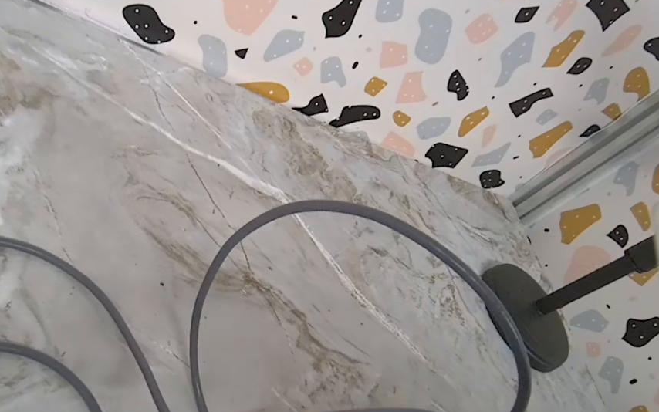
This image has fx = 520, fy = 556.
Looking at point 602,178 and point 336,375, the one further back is point 602,178.
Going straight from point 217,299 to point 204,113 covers 17.5 centimetres.
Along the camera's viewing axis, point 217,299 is 34.1 centimetres out.
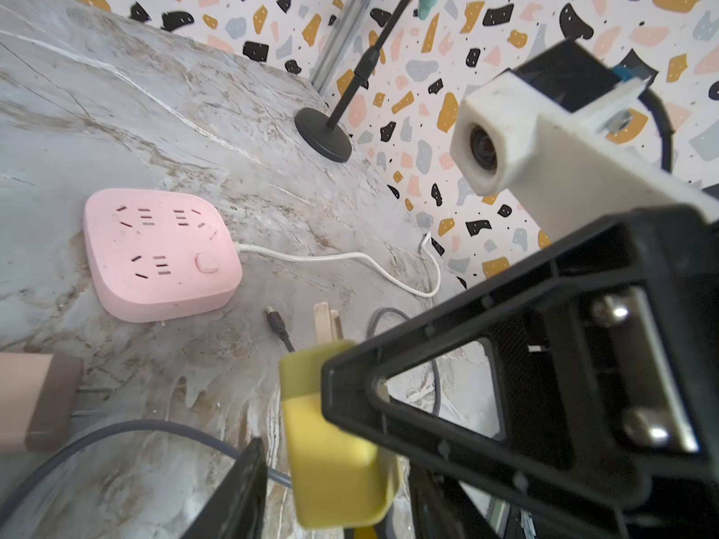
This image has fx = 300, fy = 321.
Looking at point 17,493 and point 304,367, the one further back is point 17,493.
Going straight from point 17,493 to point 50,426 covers 3.3 centimetres.
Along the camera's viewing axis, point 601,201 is 10.6 centimetres out.
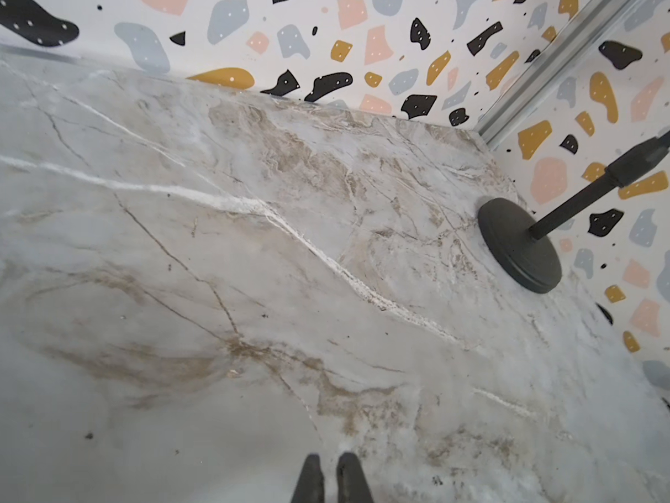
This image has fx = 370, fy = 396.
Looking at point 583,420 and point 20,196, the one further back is point 583,420.
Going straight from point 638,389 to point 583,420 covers 13.3 centimetres.
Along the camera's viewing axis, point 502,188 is 50.1 centimetres out.
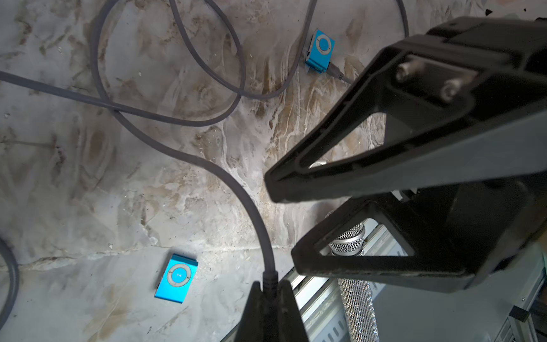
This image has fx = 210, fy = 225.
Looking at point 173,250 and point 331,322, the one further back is point 331,322.
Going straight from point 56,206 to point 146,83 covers 12.6 centimetres.
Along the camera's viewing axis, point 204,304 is 23.2 centimetres out.
